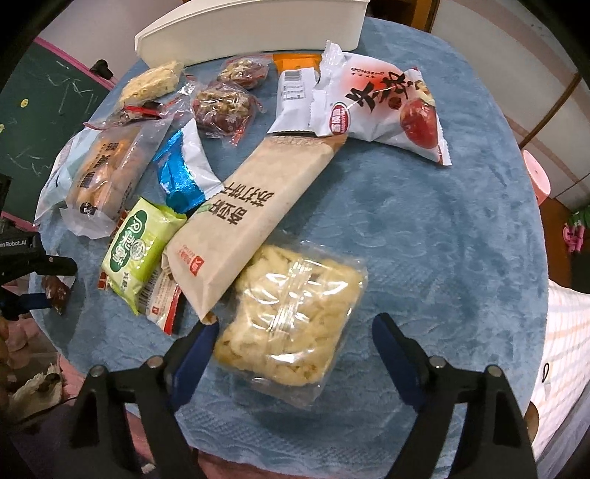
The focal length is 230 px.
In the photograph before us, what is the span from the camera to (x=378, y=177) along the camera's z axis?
0.144m

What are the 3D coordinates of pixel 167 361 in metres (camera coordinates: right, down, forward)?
(-0.047, 0.040, 0.067)

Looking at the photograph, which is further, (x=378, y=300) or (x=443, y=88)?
(x=443, y=88)

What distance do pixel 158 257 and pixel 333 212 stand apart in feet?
0.375

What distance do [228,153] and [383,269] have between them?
0.459 feet

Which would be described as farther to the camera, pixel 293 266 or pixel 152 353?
pixel 152 353

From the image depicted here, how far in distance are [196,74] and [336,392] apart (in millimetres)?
353

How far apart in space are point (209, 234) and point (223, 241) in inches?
0.51

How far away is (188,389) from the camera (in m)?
0.068

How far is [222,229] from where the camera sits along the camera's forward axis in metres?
0.111

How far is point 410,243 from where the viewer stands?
132 millimetres

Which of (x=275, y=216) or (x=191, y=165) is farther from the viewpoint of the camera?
(x=191, y=165)

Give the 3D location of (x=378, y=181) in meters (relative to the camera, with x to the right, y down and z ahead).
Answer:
(0.058, -0.050, 0.143)

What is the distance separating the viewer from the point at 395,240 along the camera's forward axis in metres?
0.133

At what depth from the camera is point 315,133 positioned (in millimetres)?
127

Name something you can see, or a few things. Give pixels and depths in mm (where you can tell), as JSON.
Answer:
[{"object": "red-and-white bag", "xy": [383, 107], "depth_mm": 117}, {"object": "long beige pack", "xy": [254, 213], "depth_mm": 108}, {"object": "white bin", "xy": [257, 33]}, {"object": "green packet", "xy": [140, 251], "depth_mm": 116}]

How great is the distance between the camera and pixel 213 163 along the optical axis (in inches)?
6.14

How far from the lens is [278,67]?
0.552 feet
